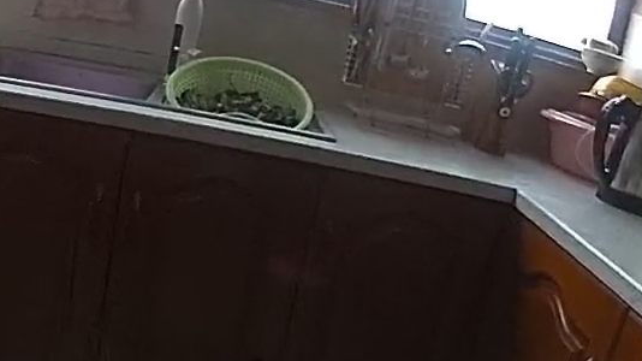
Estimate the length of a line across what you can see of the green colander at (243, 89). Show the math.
True size: about 30.9 cm
Opposite edges: (170, 76), (312, 102)
Size in pixels = sqrt((312 - 170)^2 + (102 - 76)^2) = 144 px
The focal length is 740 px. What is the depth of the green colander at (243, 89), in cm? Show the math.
Depth = focal length * true size / size in pixels = 740 * 30.9 / 144 = 158.8 cm
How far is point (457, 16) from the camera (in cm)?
168.0
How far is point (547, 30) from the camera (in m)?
2.011
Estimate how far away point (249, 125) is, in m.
1.337
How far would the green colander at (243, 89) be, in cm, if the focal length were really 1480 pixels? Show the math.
Depth = focal length * true size / size in pixels = 1480 * 30.9 / 144 = 317.6 cm
